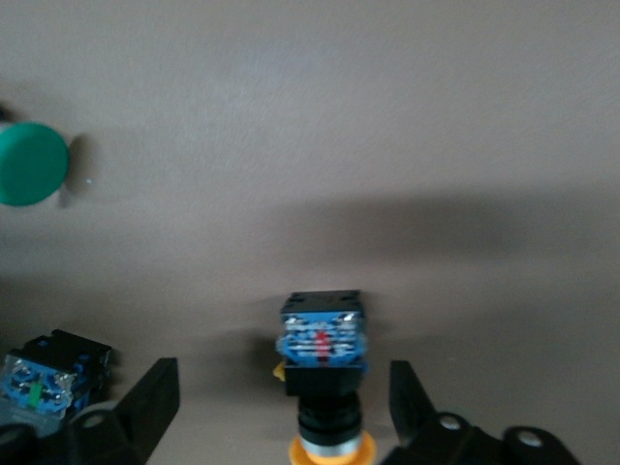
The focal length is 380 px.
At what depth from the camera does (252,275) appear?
18.0 centimetres

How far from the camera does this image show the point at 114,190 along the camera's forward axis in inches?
7.07

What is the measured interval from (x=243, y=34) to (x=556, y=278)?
175 mm

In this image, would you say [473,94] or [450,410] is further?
[450,410]

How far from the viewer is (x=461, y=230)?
0.166 meters

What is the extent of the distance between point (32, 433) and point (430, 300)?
187 mm

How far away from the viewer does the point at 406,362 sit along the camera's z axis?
0.144 meters

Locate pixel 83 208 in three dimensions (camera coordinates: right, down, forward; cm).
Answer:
(-11.2, -1.2, 18.3)

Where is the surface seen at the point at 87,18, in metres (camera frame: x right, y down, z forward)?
(-0.102, -0.097, 0.168)

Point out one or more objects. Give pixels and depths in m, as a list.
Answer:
- green cap [30,163]: 0.158 m
- yellow-capped button [325,364]: 0.154 m

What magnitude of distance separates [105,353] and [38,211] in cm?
7.8

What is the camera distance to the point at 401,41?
0.511ft

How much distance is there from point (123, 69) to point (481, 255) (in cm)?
18.3

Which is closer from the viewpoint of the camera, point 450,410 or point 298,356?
point 298,356

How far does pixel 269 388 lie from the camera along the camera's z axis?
0.189 m

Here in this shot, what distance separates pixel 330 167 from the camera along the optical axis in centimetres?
16.7

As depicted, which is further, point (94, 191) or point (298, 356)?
point (94, 191)

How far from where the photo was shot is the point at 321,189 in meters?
0.170
